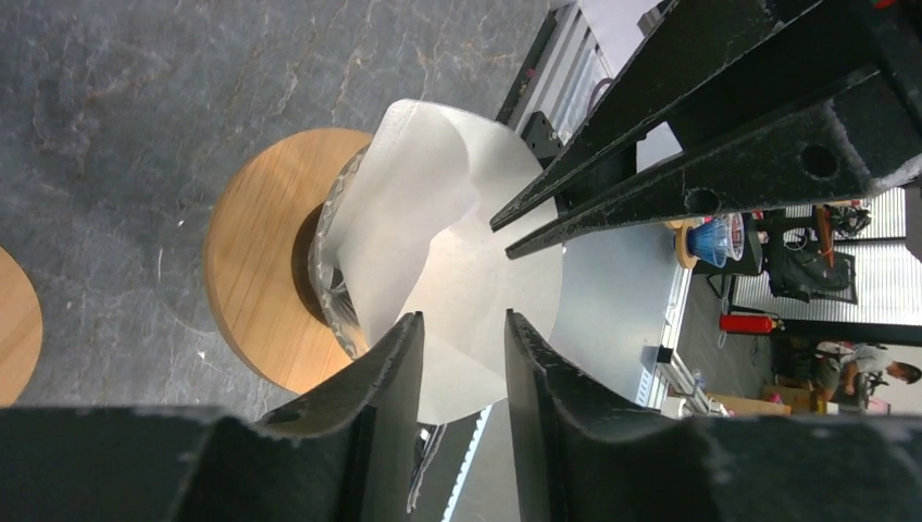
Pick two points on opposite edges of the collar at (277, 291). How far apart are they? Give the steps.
True size ≈ 9.8 cm
Endpoints: (269, 380), (293, 134)
Size in pixels = √((293 - 269)² + (380 - 134)²) = 247 px
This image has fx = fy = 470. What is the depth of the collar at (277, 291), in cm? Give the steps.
Distance from the camera = focal length × true size / size in pixels = 470 × 9.8 / 247 = 18.6 cm
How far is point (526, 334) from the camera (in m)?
0.119
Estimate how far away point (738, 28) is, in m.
0.099
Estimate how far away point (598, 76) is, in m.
0.698
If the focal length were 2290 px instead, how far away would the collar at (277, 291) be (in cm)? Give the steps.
Distance from the camera = focal length × true size / size in pixels = 2290 × 9.8 / 247 = 90.9 cm
